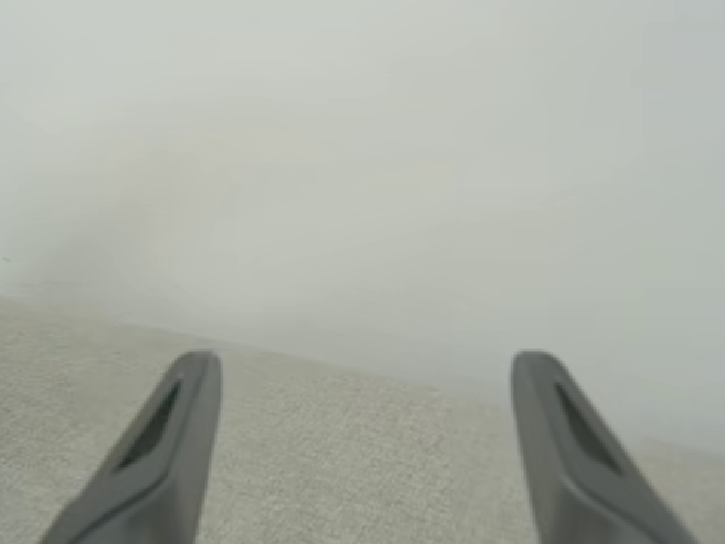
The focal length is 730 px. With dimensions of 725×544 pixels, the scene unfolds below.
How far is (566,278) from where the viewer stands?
0.523 metres

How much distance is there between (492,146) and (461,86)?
1.82 inches

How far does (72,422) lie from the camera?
0.333m

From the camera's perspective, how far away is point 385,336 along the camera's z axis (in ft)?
1.969

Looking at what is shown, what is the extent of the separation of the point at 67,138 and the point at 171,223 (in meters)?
0.131

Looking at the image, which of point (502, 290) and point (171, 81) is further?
point (171, 81)

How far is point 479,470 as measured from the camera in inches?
12.09

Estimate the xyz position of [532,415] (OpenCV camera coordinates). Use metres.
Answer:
(0.022, 0.019, 0.093)

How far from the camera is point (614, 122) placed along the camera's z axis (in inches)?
18.90

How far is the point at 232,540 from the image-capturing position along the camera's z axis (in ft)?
0.843

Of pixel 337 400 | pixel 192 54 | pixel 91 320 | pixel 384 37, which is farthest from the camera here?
pixel 192 54

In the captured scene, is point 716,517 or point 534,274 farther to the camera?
point 534,274

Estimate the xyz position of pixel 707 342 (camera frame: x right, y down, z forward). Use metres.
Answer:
(0.237, 0.049, 0.494)

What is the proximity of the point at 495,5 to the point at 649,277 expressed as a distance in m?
0.210

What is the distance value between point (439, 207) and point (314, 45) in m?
0.152

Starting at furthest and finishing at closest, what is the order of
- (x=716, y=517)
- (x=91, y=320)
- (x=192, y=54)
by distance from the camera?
(x=192, y=54) > (x=91, y=320) > (x=716, y=517)

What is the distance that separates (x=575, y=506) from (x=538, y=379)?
0.070 ft

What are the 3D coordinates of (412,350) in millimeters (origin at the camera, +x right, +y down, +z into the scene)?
(41, 64, 592)

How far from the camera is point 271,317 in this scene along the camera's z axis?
0.645 meters

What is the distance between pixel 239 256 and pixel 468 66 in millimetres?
256

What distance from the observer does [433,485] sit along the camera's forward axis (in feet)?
0.968

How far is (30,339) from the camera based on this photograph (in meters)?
0.435
